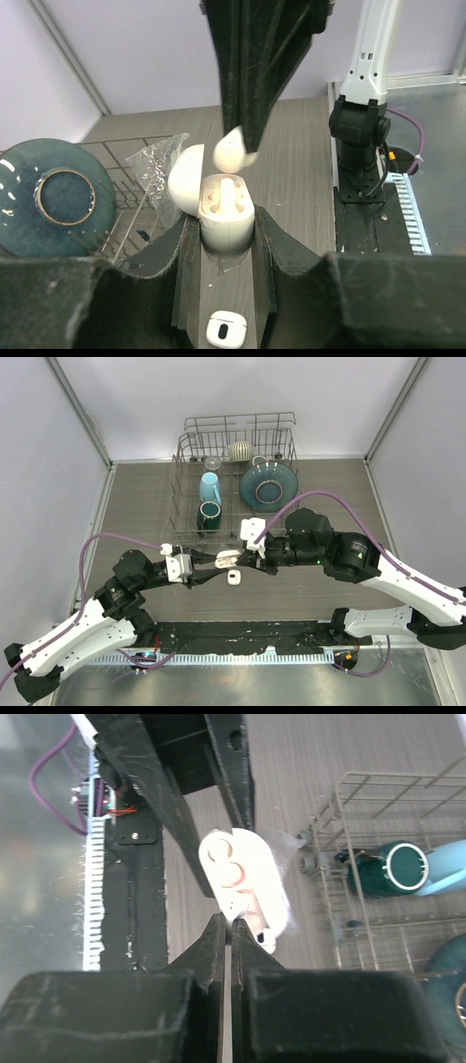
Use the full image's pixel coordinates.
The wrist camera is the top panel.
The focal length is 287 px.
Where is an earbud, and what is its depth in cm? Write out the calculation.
Location: (230, 154)
Edges: (214, 164), (244, 145)
Size in the image = √((244 − 214)² + (164 − 145)²) = 36 px
True size ≈ 1.8 cm
Depth = focal length × true size ÷ size in the image = 287 × 1.8 ÷ 36 = 14.4 cm
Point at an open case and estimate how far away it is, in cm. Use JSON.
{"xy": [225, 213], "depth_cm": 11.5}
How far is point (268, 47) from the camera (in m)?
0.121
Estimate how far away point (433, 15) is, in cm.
60.4
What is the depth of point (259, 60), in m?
0.121
